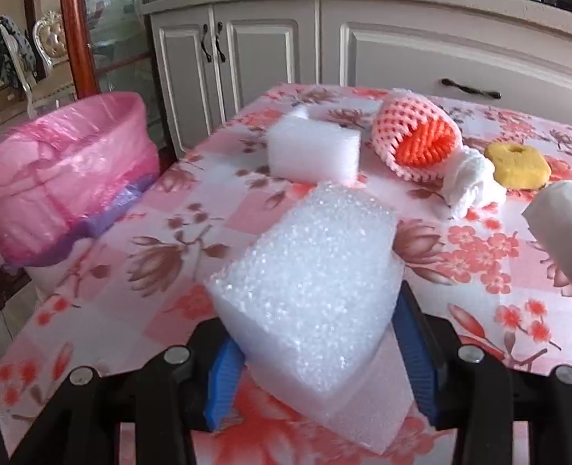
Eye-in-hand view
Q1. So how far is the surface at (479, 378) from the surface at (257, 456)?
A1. approximately 12.7 cm

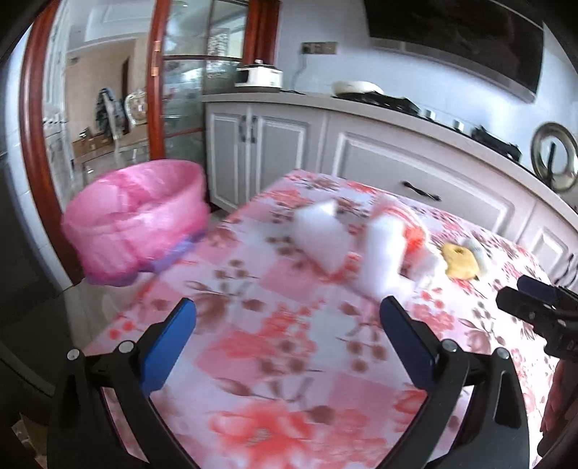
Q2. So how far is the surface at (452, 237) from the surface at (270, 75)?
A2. approximately 120.9 cm

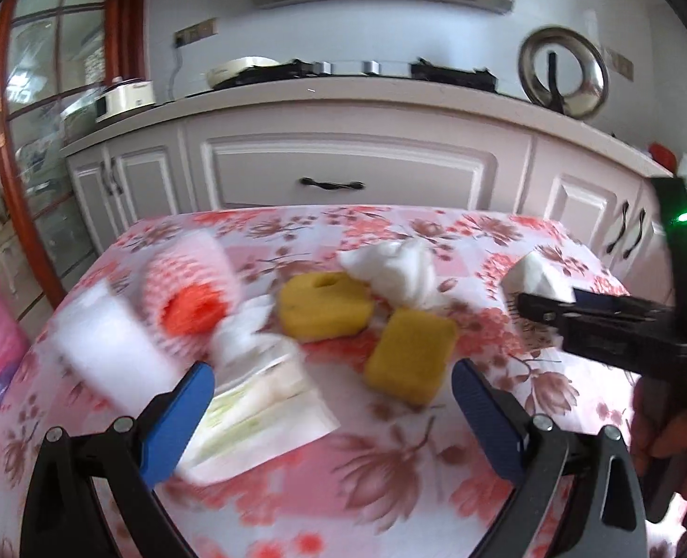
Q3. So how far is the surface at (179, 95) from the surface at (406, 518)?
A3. approximately 156.9 cm

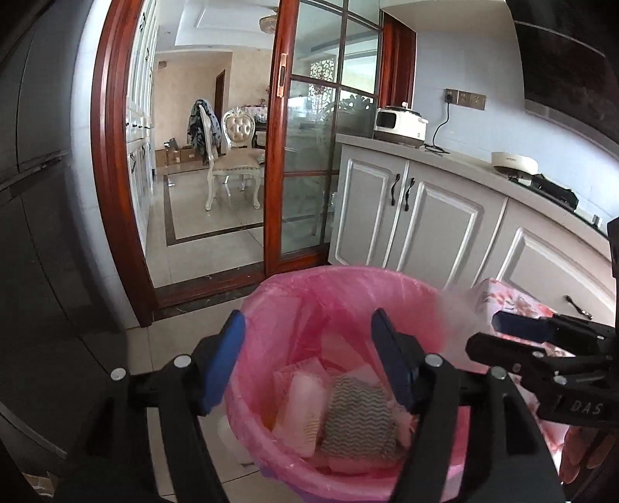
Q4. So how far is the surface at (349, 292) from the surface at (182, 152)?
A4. approximately 525.2 cm

